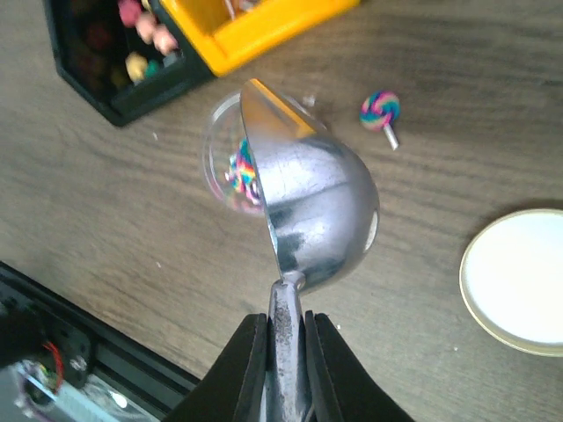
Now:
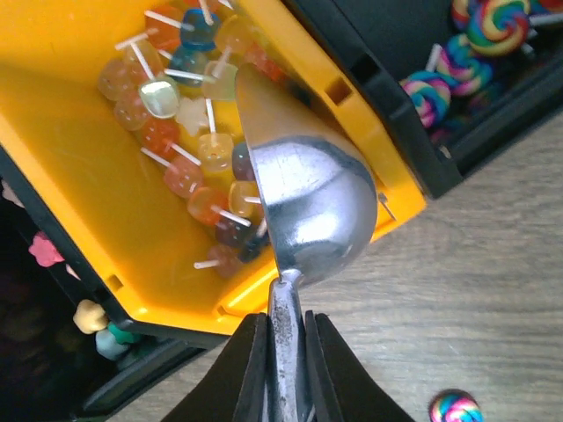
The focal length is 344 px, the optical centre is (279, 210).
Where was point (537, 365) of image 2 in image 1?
[455, 73]
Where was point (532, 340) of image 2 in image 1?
[458, 51]
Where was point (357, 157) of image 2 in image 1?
moved
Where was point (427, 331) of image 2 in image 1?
[382, 38]
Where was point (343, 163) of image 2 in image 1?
moved
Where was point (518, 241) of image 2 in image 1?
out of view
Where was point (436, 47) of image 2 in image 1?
out of view
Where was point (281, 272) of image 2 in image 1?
on the gripper
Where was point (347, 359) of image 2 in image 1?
on the gripper
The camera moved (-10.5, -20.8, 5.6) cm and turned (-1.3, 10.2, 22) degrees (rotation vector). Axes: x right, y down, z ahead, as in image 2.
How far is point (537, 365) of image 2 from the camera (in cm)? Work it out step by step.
Match in image 1: (455, 73)
Lens distortion: small
Without the rotation = (455, 73) rotated by (1.3, -10.2, -22) degrees = (326, 30)
Parallax in y = 30 - 365 = -335 px
Pixels from centre = 30 - 210 = -180 px
Depth = (focal length * move down - pixels from centre * move ahead) / parallax = (344 * (-20.8) - (-180) * 5.6) / (-335) = (-7155.2 - (-1008)) / (-335) = -6147.2 / (-335) = 18.3 cm
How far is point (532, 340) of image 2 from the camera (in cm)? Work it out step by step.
Match in image 1: (458, 51)
Lens distortion: small
Without the rotation = (458, 51) rotated by (1.3, -10.2, -22) degrees = (320, 9)
Parallax in y = 9 - 340 = -331 px
Pixels from centre = 9 - 210 = -201 px
Depth = (focal length * move down - pixels from centre * move ahead) / parallax = (344 * (-20.8) - (-201) * 5.6) / (-331) = (-7155.2 - (-1125.6)) / (-331) = -6029.6 / (-331) = 18.2 cm
